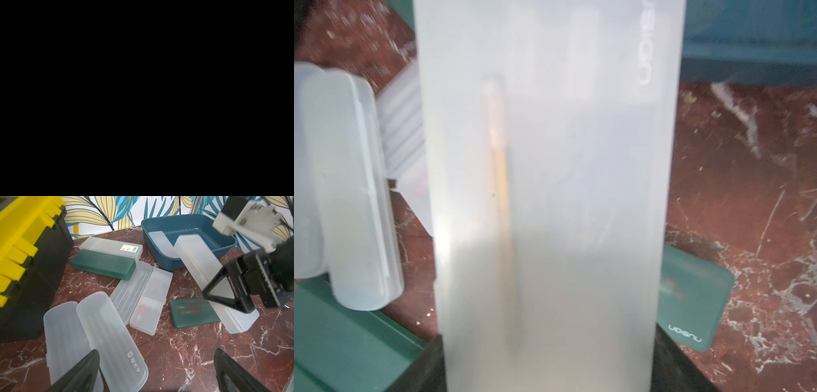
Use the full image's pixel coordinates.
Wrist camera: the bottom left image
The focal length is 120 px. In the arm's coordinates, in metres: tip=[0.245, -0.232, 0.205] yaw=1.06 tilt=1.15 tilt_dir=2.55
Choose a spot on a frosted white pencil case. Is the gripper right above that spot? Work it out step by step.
Frosted white pencil case: pixel (197, 256)
Spot straight below the gripper: (142, 372)
Error right in the image: about 0.092 m
Error up in the image: about 0.175 m
Image right, in the arm's axes = (cos(yaw), sin(yaw)) = (cos(1.06), sin(1.06)) = (0.489, 0.872)
Image up, in the arm's axes = (-sin(yaw), cos(yaw)) = (-0.872, 0.489)
Move = error right * image right + error up * image up = 0.092 * (0.489, 0.872) + 0.175 * (-0.872, 0.489) = (-0.108, 0.166) m
Goal = tip + move = (0.245, -0.232) + (-0.108, 0.166) = (0.137, -0.066) m
Distance to move = sqrt((-0.108)^2 + 0.166^2) = 0.198 m
Lined up (within 0.02 m)? 0.198 >= 0.02, so no
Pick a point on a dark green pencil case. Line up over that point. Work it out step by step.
Dark green pencil case: pixel (188, 311)
Spot straight below the gripper: (142, 372)
Error right in the image: about 0.117 m
Error up in the image: about 0.130 m
Image right, in the arm's axes = (cos(yaw), sin(yaw)) = (cos(1.06), sin(1.06)) = (0.489, 0.872)
Image up, in the arm's axes = (-sin(yaw), cos(yaw)) = (-0.872, 0.489)
Move = error right * image right + error up * image up = 0.117 * (0.489, 0.872) + 0.130 * (-0.872, 0.489) = (-0.056, 0.166) m
Goal = tip + move = (0.245, -0.232) + (-0.056, 0.166) = (0.189, -0.066) m
Distance to move = sqrt((-0.056)^2 + 0.166^2) = 0.175 m
Lined up already (within 0.02 m)? 0.175 >= 0.02, so no
